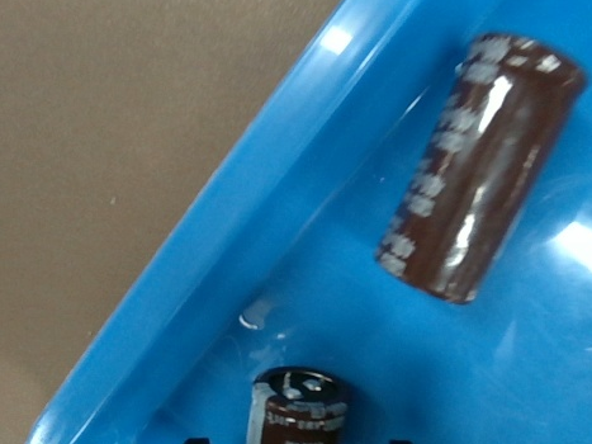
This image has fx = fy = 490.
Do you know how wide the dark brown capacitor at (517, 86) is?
2.6 cm
